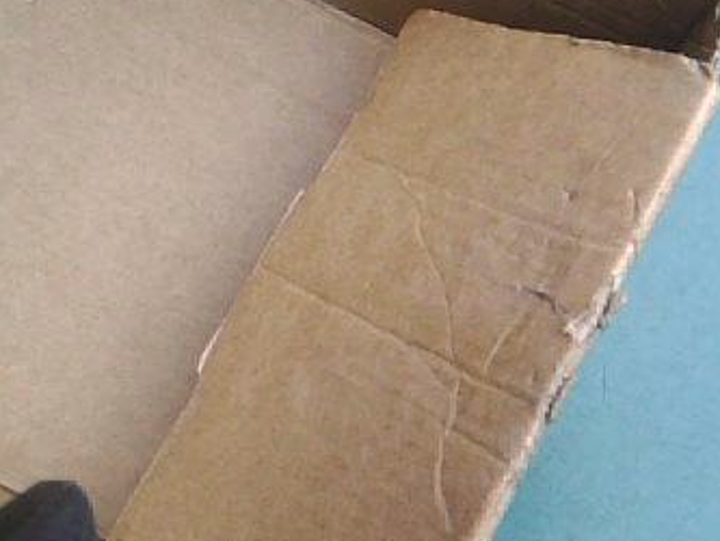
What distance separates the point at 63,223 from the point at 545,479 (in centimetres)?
16.1

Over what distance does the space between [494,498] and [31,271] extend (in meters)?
0.172

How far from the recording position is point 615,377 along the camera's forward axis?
0.322 m

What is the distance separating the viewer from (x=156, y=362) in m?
0.307

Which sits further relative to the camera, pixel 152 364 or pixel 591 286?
pixel 152 364

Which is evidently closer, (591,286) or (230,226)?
(591,286)

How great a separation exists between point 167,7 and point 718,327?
0.191 meters

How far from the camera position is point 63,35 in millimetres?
320

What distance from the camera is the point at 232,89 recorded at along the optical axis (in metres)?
0.315

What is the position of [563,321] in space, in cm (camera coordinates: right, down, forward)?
(3.9, 1.0, 20.1)

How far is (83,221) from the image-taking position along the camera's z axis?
1.025ft

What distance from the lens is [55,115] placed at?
31.7 centimetres

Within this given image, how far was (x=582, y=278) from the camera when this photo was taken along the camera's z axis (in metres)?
0.204

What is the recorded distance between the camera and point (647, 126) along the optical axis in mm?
212

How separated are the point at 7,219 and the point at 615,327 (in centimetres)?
18.2

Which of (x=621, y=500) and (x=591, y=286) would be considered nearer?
(x=591, y=286)

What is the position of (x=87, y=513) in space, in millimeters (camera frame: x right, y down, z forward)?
(-30, 27, 119)

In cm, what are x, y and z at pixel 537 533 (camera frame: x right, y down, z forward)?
(5.3, 7.9, 31.7)

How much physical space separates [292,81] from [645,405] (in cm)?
14.4

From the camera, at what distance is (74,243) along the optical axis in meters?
0.312

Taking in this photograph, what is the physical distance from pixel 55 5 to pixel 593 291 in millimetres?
198
